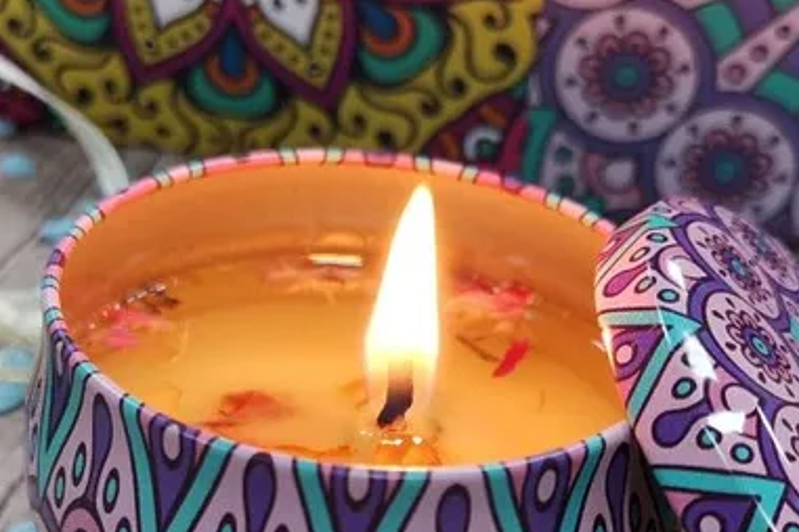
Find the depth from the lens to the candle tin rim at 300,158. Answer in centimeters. 28 cm
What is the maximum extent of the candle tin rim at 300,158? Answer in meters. 0.06 m
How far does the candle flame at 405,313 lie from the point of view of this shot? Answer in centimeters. 25 cm
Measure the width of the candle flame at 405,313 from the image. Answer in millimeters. 7 mm
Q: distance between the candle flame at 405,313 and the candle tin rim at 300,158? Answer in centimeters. 3 cm
